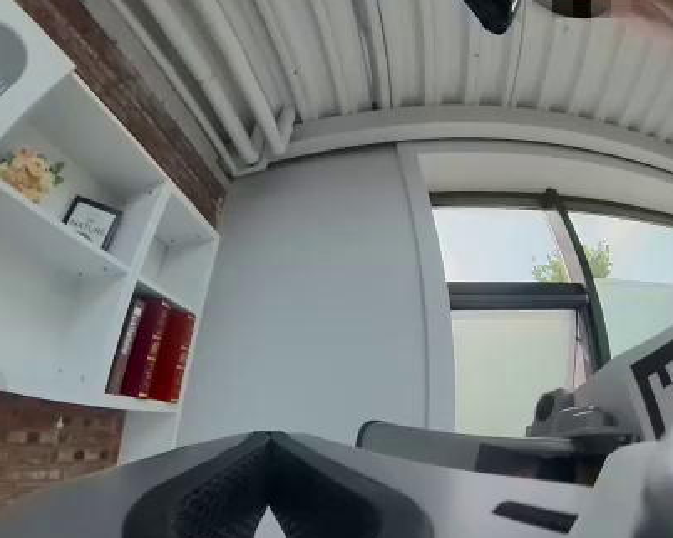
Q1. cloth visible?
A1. no

Q2. Point (477, 361) closer than the books near (149, 351)? (Use skip if it's out of view.)
A2. no

Q3. Point (258, 77) and point (134, 455): which is further from the camera?
A3. Given point (258, 77) and point (134, 455), the farther one from the lens is point (258, 77).

